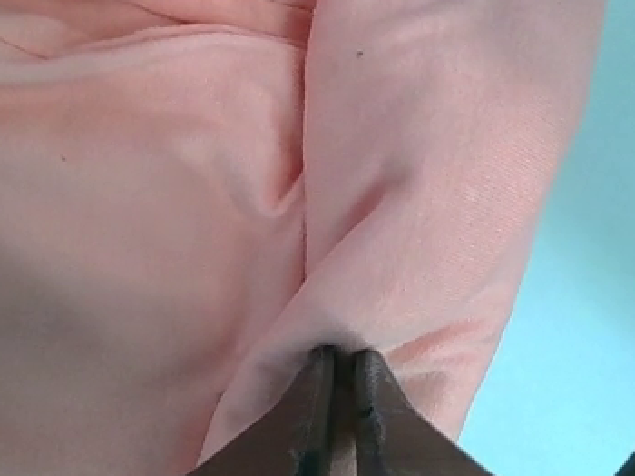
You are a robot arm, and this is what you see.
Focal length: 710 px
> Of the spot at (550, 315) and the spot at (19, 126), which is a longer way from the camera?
the spot at (550, 315)
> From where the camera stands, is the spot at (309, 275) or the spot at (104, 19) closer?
the spot at (104, 19)
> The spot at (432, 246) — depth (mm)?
approximately 140 mm
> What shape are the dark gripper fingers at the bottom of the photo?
Narrow, widening towards the bottom
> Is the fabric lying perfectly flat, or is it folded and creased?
The fabric is folded and creased.
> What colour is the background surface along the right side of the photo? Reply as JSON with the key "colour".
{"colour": "light blue"}
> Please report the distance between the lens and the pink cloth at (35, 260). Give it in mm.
approximately 135 mm
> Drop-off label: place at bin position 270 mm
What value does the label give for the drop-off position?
The label gives a position of 270 mm.
